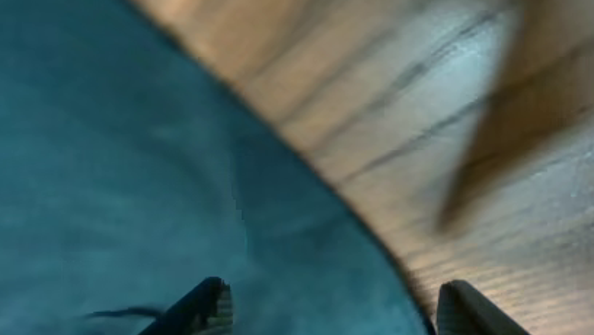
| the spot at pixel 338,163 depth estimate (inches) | 3.5 |
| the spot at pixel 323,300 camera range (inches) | 5.5 |
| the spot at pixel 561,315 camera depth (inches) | 4.6 |
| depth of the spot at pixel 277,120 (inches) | 3.3 |
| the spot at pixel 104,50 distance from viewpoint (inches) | 3.2 |
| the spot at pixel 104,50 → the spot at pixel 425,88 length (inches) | 2.1 |
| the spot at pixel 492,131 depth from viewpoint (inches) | 2.9 |
